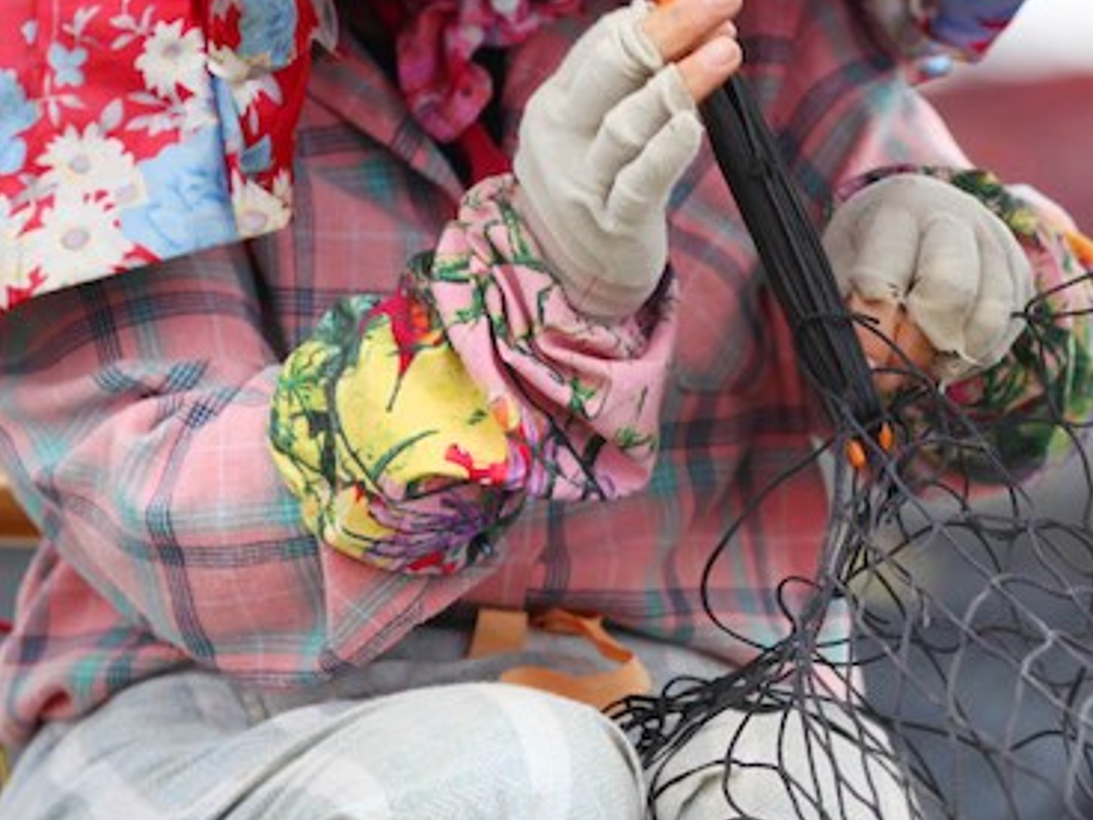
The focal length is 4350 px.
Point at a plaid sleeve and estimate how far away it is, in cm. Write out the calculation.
Position in the image: (179, 473)
Endpoints: (43, 301), (334, 669)
Apparent size = √((334 - 43)² + (669 - 301)²) = 469 px
Actual size ≈ 22.2 cm
Distance = focal length · actual size / apparent size = 4350 · 22.2 / 469 = 205.9 cm
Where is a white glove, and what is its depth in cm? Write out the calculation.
Position in the image: (607, 164)
Endpoints: (595, 319), (619, 10)
Apparent size = √((619 - 595)² + (319 - 10)²) = 310 px
Actual size ≈ 14.0 cm
Distance = focal length · actual size / apparent size = 4350 · 14.0 / 310 = 196.5 cm
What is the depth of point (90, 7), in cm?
206.1
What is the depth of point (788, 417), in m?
2.276
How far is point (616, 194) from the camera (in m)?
1.943
